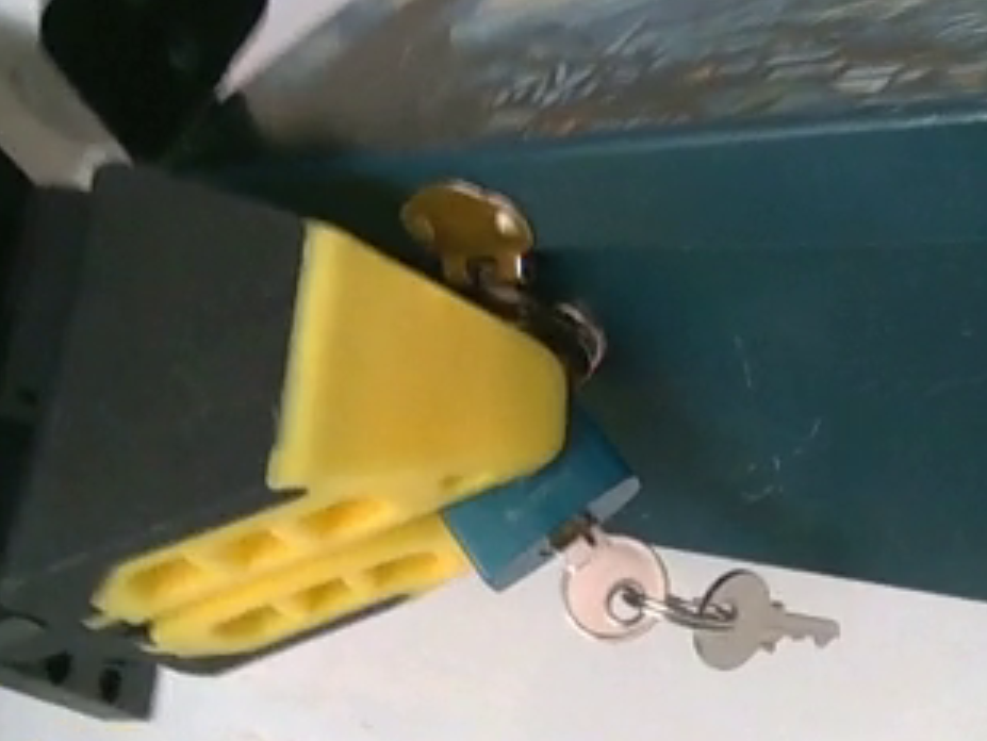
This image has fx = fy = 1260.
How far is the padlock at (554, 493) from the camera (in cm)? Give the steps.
Actual size ≈ 2.4 cm
Edge pixels: (467, 558), (613, 449)
Size in pixels = √((613 − 467)² + (558 − 449)²) = 182 px
Depth = focal length × actual size ÷ size in pixels = 1260 × 2.4 ÷ 182 = 16.6 cm
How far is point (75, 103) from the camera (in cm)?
19.6
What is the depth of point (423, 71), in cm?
19.7
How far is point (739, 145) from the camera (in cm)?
13.5
